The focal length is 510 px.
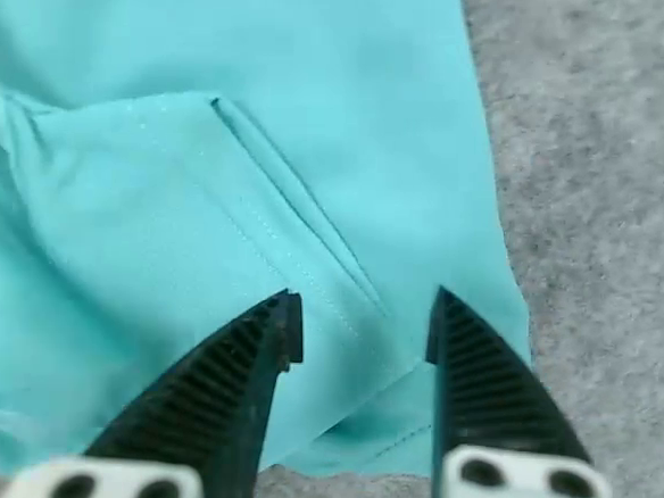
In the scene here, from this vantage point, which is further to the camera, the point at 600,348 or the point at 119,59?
the point at 600,348

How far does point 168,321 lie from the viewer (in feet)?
0.526

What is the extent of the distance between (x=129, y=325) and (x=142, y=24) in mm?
88

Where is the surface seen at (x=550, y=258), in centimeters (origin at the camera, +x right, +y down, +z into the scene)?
(7.6, 0.3, 17.9)

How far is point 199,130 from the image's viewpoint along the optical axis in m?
0.142

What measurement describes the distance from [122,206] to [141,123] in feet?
0.081

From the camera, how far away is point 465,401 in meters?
0.092

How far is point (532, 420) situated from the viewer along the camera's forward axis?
0.088 m

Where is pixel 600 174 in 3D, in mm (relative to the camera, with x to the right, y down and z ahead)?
(87, -24, 167)

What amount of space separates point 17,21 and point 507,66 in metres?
0.134

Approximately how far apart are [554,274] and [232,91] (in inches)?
4.89

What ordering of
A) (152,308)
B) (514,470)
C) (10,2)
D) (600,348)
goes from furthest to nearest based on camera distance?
(600,348), (152,308), (10,2), (514,470)

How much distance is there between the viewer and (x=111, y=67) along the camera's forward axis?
138 mm

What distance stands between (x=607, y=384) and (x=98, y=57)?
0.212m

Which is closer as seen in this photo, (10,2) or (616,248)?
(10,2)

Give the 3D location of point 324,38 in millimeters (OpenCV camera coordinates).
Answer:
(-2, -57, 140)

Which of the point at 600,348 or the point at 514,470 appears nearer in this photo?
the point at 514,470

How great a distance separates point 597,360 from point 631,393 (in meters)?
0.025

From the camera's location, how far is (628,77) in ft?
0.511

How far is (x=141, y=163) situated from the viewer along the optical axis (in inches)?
5.69

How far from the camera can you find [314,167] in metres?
0.148

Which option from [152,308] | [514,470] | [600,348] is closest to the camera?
[514,470]

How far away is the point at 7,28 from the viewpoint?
0.434 ft
